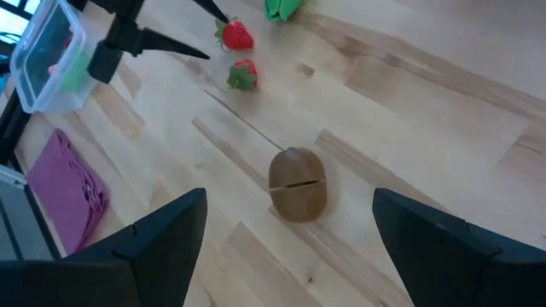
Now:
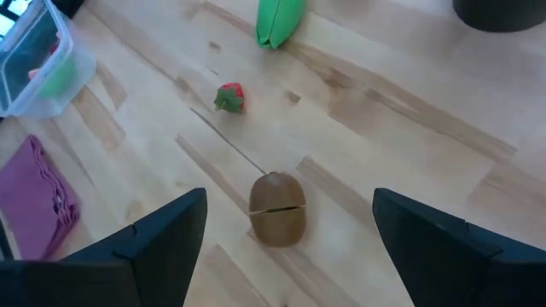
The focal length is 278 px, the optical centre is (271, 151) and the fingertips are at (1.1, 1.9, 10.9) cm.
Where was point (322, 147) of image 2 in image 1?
[340, 118]
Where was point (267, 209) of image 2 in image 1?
[286, 184]
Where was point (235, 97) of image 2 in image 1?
[247, 75]
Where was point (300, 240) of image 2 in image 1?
[322, 214]
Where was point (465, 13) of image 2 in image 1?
out of view
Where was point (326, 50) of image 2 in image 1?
[339, 17]
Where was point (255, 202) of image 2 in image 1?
[274, 179]
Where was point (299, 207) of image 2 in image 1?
[319, 182]
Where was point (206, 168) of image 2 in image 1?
[223, 148]
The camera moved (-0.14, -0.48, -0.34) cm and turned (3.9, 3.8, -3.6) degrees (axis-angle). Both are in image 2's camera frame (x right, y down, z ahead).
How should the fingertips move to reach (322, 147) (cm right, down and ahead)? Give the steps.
Same point in image 1: (340, 118)
Lens distortion: small
With the camera's turn undone = (340, 118) rotated by (-3.9, -3.8, 3.6) degrees = (322, 141)
Shift in y = 141 - 147 = -6 px, too small to triangulate
Depth ≈ 27.1 cm
Right of the camera = (x - centre x) × depth / focal length = (322 - 271) × 27.1 / 278 = 5.0 cm
Down from the camera = (y - centre y) × depth / focal length = (147 - 151) × 27.1 / 278 = -0.4 cm
Offset = (right, down, depth) - fingertips = (5.0, -0.4, 27.1) - (1.1, 1.9, 10.9) = (3.9, -2.3, 16.2) cm
Between the fingers? no
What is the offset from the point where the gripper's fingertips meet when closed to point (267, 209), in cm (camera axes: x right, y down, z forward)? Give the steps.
Same point in image 1: (286, 184)
Lens distortion: small
With the camera's turn undone = (286, 184) rotated by (-3.9, -3.8, 3.6) degrees = (265, 204)
Shift in y = 204 - 209 = -5 px, too small to triangulate
Depth ≈ 23.0 cm
Right of the camera = (x - centre x) × depth / focal length = (267 - 271) × 23.0 / 278 = -0.3 cm
Down from the camera = (y - centre y) × depth / focal length = (209 - 151) × 23.0 / 278 = 4.8 cm
Offset = (right, down, depth) - fingertips = (-0.3, 4.8, 23.0) - (1.1, 1.9, 10.9) = (-1.4, 2.9, 12.1) cm
Between the fingers? no
